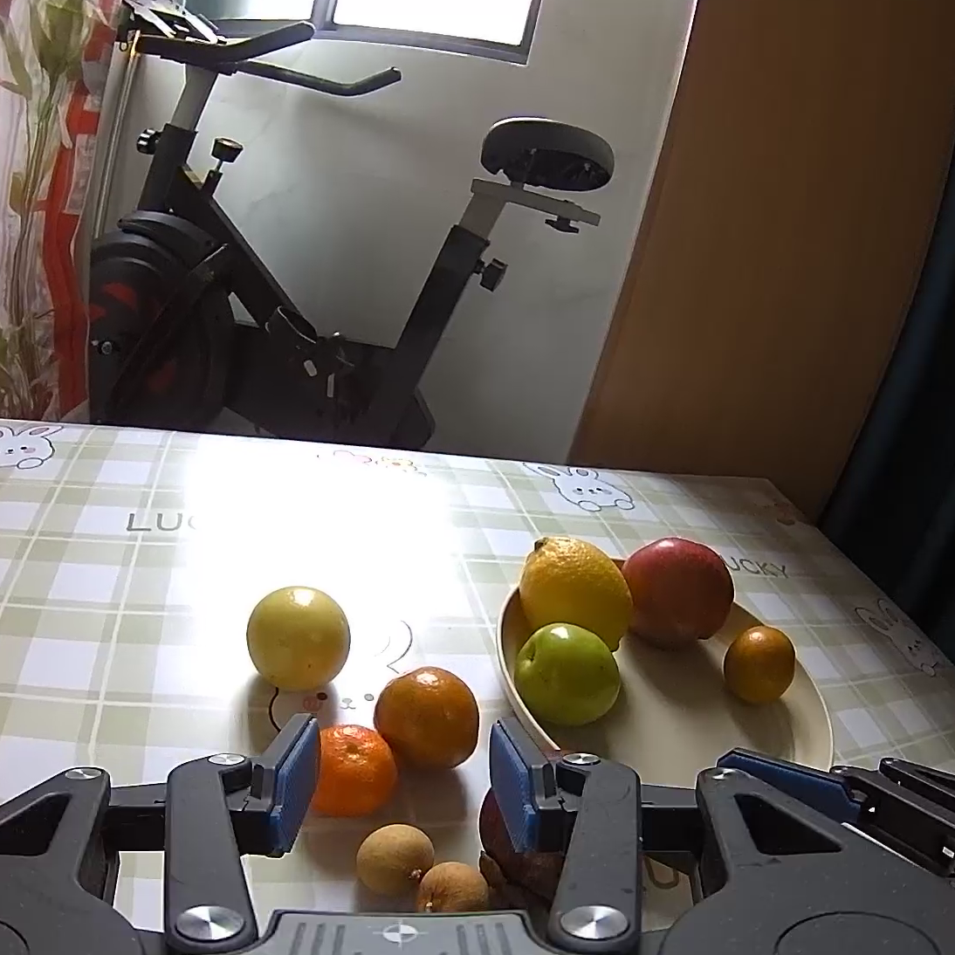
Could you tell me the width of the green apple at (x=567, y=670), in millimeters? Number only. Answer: 44
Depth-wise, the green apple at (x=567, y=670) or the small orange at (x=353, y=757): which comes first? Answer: small orange
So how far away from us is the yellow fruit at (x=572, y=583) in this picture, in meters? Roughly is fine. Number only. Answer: 0.31
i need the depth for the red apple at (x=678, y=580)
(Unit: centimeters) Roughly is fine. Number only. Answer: 33
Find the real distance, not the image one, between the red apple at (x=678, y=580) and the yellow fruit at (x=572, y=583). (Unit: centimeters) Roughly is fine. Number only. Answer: 7
